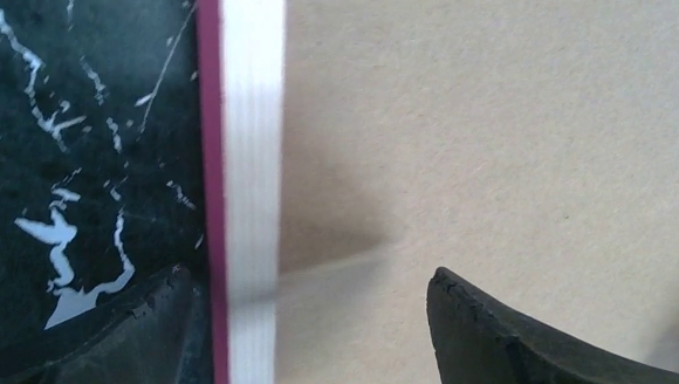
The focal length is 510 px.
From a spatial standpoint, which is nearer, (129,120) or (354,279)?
(129,120)

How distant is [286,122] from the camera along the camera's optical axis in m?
0.133

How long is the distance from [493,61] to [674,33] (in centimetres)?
8.4

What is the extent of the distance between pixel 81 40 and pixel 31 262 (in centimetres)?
5.8

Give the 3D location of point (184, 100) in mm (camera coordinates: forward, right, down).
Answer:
(126, -39, -23)

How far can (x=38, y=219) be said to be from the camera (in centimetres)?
12.1

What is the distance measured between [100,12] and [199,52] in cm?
2.3

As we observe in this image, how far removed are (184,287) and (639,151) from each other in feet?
0.608

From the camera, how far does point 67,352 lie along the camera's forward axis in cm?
7.8

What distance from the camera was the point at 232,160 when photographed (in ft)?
0.412

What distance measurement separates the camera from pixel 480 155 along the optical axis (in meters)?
0.170

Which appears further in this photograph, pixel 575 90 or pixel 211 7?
pixel 575 90

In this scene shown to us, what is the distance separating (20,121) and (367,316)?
121 mm

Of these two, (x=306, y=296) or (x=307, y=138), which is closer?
(x=307, y=138)

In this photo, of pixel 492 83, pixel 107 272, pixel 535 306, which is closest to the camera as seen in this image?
pixel 107 272

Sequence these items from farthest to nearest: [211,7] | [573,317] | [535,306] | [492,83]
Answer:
1. [573,317]
2. [535,306]
3. [492,83]
4. [211,7]

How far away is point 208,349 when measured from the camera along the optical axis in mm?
164

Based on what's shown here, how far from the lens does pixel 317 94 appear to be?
13.4cm

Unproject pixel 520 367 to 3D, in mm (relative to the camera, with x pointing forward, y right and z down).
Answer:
(83, 30, 29)

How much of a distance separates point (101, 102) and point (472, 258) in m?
0.136

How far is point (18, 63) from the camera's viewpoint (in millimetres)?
106

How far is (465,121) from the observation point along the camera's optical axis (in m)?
0.161

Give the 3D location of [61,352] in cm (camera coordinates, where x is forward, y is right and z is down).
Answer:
(7.8, -4.5, 2.6)
